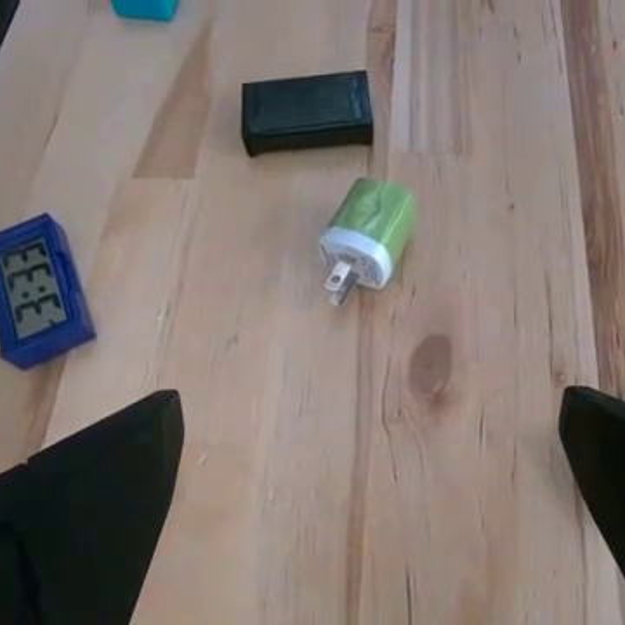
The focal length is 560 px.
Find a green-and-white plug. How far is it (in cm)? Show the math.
Position in the image: (367, 235)
Endpoints: (332, 301), (396, 184)
Apparent size = sqrt((396 - 332)^2 + (301 - 184)^2) = 133 px
Physical size ≈ 5.5 cm
Depth = focal length * physical size / apparent size = 560 * 5.5 / 133 = 23.2 cm
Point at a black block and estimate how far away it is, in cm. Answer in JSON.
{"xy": [306, 111], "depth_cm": 26.6}
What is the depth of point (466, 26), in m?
0.302
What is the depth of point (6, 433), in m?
0.231
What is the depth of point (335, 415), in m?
0.224
